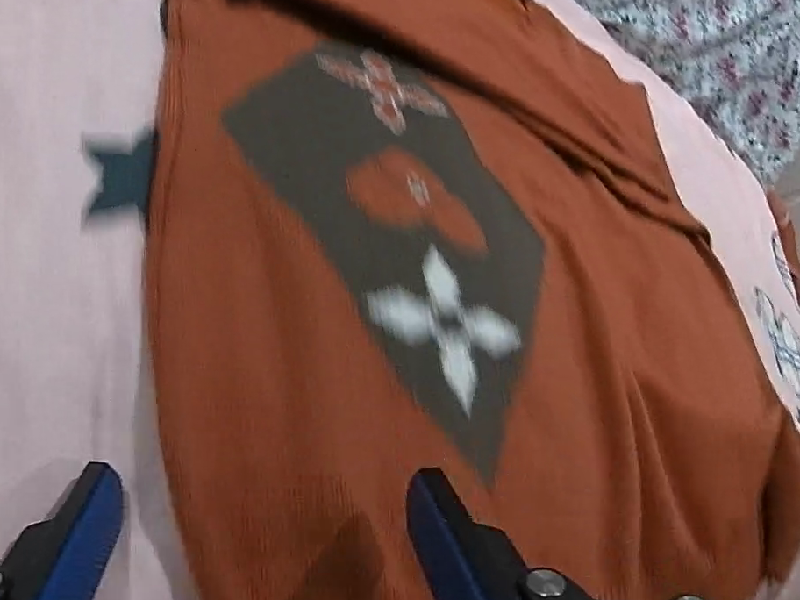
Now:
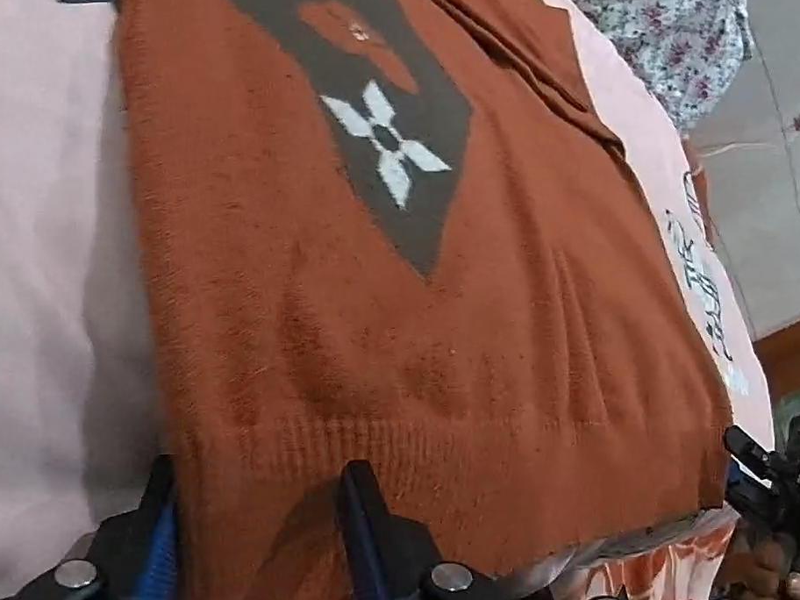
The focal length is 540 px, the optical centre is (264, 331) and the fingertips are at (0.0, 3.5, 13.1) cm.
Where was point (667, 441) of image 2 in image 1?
[751, 562]
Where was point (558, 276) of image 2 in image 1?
[631, 422]
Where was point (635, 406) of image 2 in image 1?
[714, 540]
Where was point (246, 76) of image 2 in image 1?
[290, 296]
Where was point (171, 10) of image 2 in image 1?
[205, 217]
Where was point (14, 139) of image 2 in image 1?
[40, 405]
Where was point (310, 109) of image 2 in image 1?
[363, 321]
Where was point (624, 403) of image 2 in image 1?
[697, 540]
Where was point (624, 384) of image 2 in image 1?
[702, 519]
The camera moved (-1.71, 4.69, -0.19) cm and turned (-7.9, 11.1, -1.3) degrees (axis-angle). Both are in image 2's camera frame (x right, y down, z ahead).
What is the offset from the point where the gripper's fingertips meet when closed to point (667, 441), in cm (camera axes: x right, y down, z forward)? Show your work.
Same point in image 1: (751, 562)
Lens distortion: too large to triangulate
Estimated depth ≈ 23.8 cm
Right of the camera ≈ 22.8 cm
Down from the camera ≈ 6.3 cm
Offset = (right, down, depth) - fingertips = (22.8, 6.3, 23.8) - (0.0, 3.5, 13.1) = (22.8, 2.8, 10.7) cm
Would closing now pinch that exact spot? no
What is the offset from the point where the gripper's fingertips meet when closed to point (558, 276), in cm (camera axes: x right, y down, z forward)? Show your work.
Same point in image 1: (631, 422)
Lens distortion: too large to triangulate
Estimated depth ≈ 23.3 cm
Right of the camera ≈ 14.2 cm
Down from the camera ≈ -2.6 cm
Offset = (right, down, depth) - fingertips = (14.2, -2.6, 23.3) - (0.0, 3.5, 13.1) = (14.2, -6.1, 10.2) cm
Would closing now pinch that exact spot? no
